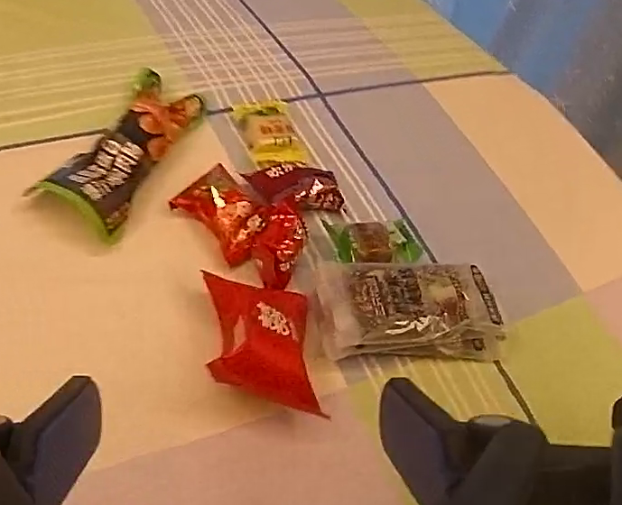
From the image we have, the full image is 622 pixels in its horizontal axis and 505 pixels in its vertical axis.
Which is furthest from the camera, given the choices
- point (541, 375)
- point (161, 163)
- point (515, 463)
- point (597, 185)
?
point (597, 185)

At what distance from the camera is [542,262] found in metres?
0.34

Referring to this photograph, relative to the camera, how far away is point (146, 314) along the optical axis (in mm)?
269

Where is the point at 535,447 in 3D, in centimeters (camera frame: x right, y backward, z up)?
(3.3, -9.2, -2.9)

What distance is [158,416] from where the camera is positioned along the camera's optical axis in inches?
9.50

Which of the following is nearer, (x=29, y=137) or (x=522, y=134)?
(x=29, y=137)

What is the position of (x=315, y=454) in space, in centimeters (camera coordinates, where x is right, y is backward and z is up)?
(0.3, -24.6, -7.6)

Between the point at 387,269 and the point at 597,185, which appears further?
the point at 597,185

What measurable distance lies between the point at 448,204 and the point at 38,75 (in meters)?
0.24

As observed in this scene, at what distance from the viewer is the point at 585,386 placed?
0.973 feet

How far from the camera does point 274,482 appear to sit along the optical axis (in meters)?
0.23

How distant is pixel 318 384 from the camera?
0.27 metres

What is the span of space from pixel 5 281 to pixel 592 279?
0.960 ft

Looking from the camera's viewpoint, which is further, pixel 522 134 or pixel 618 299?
pixel 522 134

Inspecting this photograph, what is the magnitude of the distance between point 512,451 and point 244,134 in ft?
0.93

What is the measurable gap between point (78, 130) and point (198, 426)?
0.17 meters

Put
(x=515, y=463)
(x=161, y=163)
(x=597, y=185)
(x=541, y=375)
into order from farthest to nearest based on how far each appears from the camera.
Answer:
(x=597, y=185) > (x=161, y=163) > (x=541, y=375) > (x=515, y=463)

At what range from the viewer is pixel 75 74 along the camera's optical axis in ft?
1.16

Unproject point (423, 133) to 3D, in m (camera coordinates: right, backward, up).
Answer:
(0.067, -0.393, 0.070)

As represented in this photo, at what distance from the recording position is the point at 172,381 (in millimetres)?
252

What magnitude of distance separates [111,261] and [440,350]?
0.481 ft

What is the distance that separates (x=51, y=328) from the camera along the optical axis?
0.25 metres

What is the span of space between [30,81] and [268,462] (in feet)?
0.80
